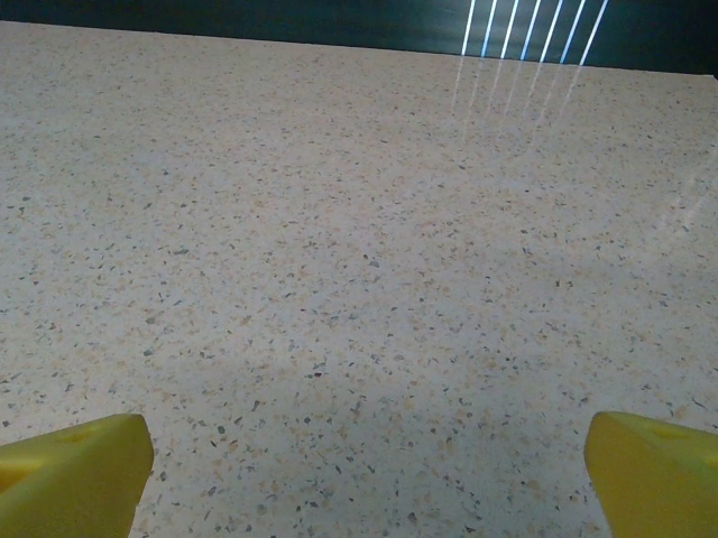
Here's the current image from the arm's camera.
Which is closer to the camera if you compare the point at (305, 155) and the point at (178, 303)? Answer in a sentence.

In the comparison between the point at (305, 155) and the point at (178, 303), the closer to the camera is the point at (178, 303).

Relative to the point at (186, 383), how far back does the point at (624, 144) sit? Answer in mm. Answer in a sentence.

The extra depth of the point at (624, 144) over the point at (186, 383) is 138 millimeters.

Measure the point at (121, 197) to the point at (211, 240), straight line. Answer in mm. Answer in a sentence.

In the real scene, the point at (121, 197) and the point at (211, 240) are separated by 70 millimeters, point to point.

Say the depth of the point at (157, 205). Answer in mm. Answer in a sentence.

The distance from the camera to the point at (157, 205) is 255 millimeters.

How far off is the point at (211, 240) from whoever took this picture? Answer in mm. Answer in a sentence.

The depth of the point at (211, 240) is 237 millimeters.

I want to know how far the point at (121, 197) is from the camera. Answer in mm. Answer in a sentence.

From the lens, the point at (121, 197) is about 258 millimeters away.

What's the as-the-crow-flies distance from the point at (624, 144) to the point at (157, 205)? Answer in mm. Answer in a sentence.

Between the point at (624, 144) and the point at (157, 205), the distance is 323 millimeters.

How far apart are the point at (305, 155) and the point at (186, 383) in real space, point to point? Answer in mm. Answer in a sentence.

The vector from the point at (305, 155) to the point at (186, 383) has a length of 172 millimeters.

